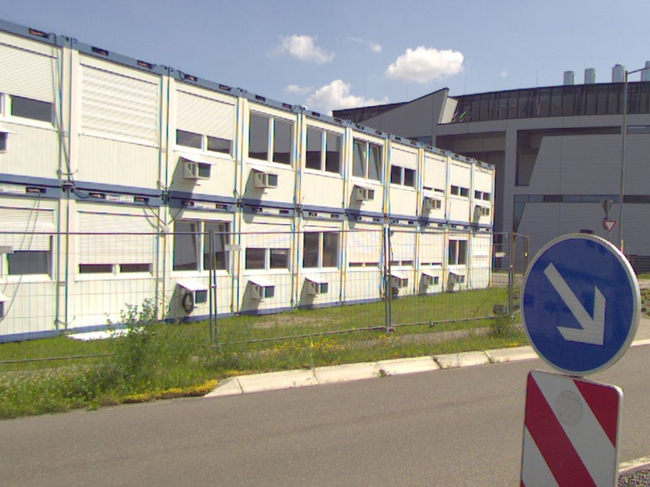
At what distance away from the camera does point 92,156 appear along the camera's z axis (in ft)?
47.0

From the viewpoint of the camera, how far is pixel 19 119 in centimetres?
1306

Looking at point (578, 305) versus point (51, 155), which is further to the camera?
point (51, 155)

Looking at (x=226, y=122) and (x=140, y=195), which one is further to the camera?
(x=226, y=122)

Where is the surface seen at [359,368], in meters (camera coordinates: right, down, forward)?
(0.44, 1.53, 8.71)

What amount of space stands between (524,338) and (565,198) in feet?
213

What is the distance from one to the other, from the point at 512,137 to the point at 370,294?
47.9 meters

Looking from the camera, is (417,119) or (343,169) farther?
(417,119)

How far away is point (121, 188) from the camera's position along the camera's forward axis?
15.3 metres

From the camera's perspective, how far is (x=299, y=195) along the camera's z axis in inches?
784

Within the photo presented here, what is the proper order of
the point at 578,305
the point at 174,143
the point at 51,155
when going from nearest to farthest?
1. the point at 578,305
2. the point at 51,155
3. the point at 174,143

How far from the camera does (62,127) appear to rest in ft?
45.1

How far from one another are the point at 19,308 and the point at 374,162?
13306 millimetres

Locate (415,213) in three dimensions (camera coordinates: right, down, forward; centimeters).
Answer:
(338, -108, 2562)

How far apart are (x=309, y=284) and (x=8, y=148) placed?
9371 millimetres

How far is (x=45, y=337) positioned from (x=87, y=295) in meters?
1.70

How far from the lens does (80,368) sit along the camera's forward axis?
762cm

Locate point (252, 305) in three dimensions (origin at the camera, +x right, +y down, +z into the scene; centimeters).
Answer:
(-190, 157, 1839)

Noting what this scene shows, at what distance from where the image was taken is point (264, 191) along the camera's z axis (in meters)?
18.7

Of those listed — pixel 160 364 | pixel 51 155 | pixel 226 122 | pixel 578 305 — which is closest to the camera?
pixel 578 305

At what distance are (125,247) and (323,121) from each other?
26.1 ft

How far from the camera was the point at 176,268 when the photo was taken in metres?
16.3

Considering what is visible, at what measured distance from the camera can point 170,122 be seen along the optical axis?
1600 cm
